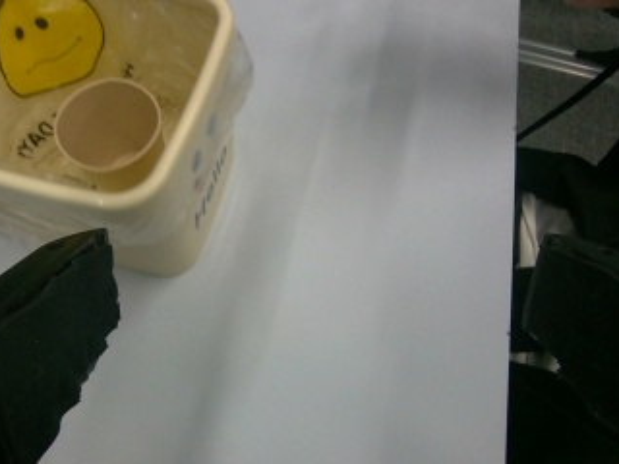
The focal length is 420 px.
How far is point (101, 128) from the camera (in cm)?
32.5
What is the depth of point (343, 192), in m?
0.37
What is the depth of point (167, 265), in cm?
31.3
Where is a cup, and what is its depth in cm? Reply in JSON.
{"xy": [107, 116], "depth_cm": 32.3}
